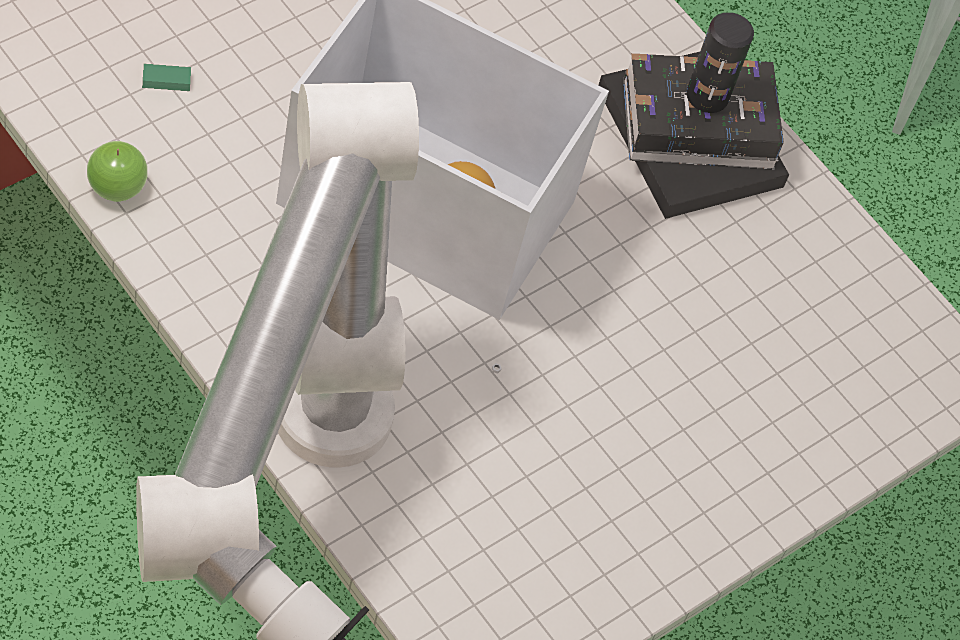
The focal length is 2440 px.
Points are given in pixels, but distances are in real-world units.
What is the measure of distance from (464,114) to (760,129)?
359mm

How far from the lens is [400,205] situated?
2.762m

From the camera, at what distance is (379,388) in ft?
8.531

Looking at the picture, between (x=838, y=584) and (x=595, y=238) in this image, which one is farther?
(x=838, y=584)

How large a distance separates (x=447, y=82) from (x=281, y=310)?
0.580 m

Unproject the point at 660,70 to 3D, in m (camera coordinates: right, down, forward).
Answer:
(0.220, -0.304, 2.972)

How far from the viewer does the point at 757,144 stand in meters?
2.942

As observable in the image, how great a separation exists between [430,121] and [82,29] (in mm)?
440

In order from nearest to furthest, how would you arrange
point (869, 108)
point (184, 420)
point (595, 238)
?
point (595, 238) < point (184, 420) < point (869, 108)

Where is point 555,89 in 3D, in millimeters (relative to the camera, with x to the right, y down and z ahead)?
(86, -264, 2795)

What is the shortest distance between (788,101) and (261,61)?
121.9 centimetres

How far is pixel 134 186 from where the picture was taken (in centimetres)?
281.4

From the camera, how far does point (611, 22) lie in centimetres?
310.6

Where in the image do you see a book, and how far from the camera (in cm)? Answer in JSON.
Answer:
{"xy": [693, 127], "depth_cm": 293.2}

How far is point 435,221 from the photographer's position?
2753 millimetres

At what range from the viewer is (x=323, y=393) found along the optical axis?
259.7 cm

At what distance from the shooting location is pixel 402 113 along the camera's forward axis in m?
2.439

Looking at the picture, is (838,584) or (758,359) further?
(838,584)
